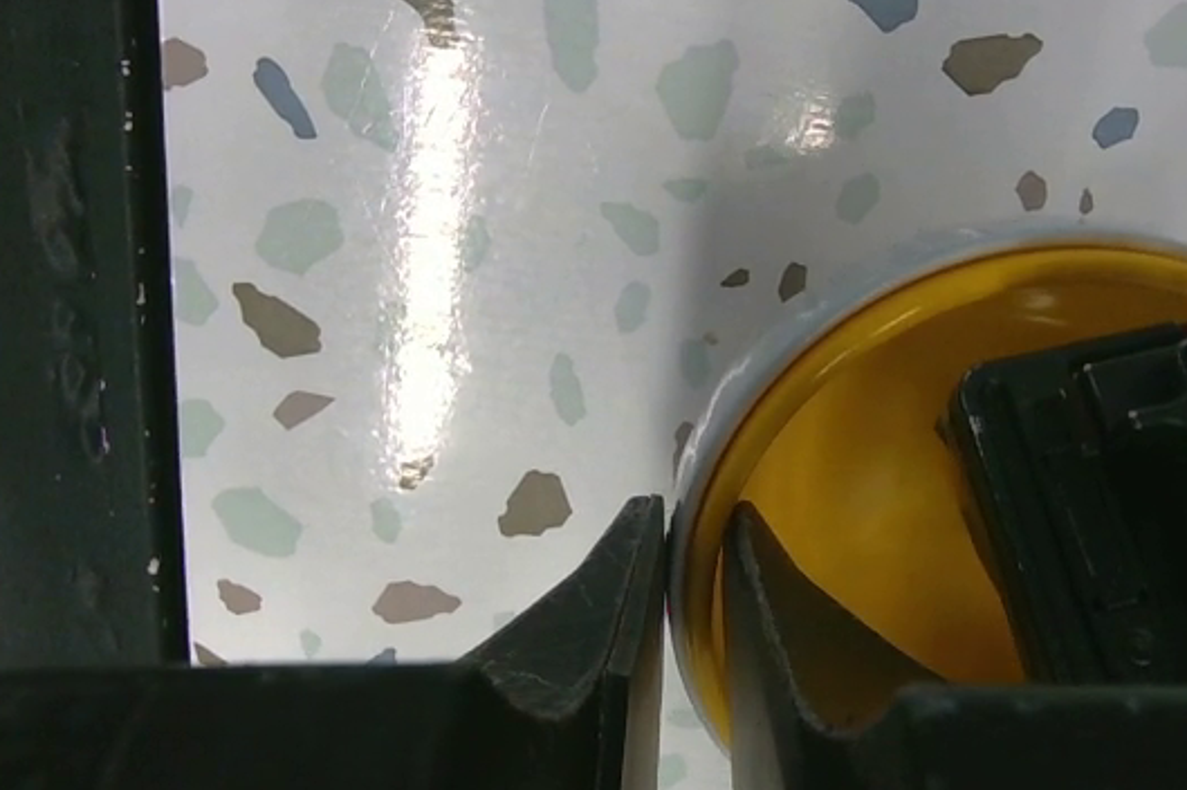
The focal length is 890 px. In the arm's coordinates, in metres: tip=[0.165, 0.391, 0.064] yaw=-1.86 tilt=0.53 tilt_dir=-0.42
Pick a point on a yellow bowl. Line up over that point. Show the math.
Yellow bowl: pixel (815, 434)
Spot straight below the gripper: (693, 519)
Offset right in the picture: about 0.024 m
Offset up in the picture: about 0.006 m
Picture right, in the arm's axes = (cos(yaw), sin(yaw)) = (cos(-1.86), sin(-1.86)) = (-0.285, -0.958)
Picture up, in the arm's axes = (-sin(yaw), cos(yaw)) = (0.958, -0.285)
Move = offset right * picture right + offset up * picture up = 0.024 * (-0.285, -0.958) + 0.006 * (0.958, -0.285) = (-0.001, -0.025) m
Target = tip + move = (0.165, 0.391) + (-0.001, -0.025) = (0.164, 0.366) m
Distance to move = sqrt((-0.001)^2 + (-0.025)^2) = 0.025 m
Lined up to begin with (within 0.02 m)? 0.025 >= 0.02, so no
